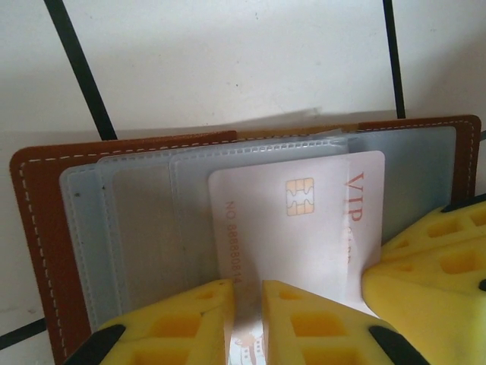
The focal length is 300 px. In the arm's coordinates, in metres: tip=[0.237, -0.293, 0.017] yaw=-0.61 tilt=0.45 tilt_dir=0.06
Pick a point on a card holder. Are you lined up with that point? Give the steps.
Card holder: at (38, 228)
Where the gripper would land: (246, 293)
Offset right in the image ≈ -0.054 m
Offset up in the image ≈ 0.027 m
Image right, in the arm's axes = (cos(yaw), sin(yaw)) = (cos(-0.61), sin(-0.61)) = (0.820, -0.573)
Image up, in the arm's axes = (-sin(yaw), cos(yaw)) = (0.573, 0.820)
Move = offset right · image right + offset up · image up = -0.054 · (0.820, -0.573) + 0.027 · (0.573, 0.820) = (-0.029, 0.053) m
Target = tip + move = (0.237, -0.293) + (-0.029, 0.053) = (0.208, -0.240) m
Distance to move = √((-0.029)² + 0.053²) = 0.060 m
Lined up (within 0.02 m)? 0.060 ≥ 0.02, so no
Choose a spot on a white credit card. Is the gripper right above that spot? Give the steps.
White credit card: at (304, 220)
Where the gripper would land: (246, 293)
Offset right in the image ≈ 0.018 m
Offset up in the image ≈ 0.023 m
Image right, in the arm's axes = (cos(yaw), sin(yaw)) = (cos(-0.61), sin(-0.61)) = (0.820, -0.573)
Image up, in the arm's axes = (-sin(yaw), cos(yaw)) = (0.573, 0.820)
Move = offset right · image right + offset up · image up = 0.018 · (0.820, -0.573) + 0.023 · (0.573, 0.820) = (0.028, 0.009) m
Target = tip + move = (0.237, -0.293) + (0.028, 0.009) = (0.265, -0.284) m
Distance to move = √(0.028² + 0.009²) = 0.029 m
Lined up (within 0.02 m)? 0.029 ≥ 0.02, so no
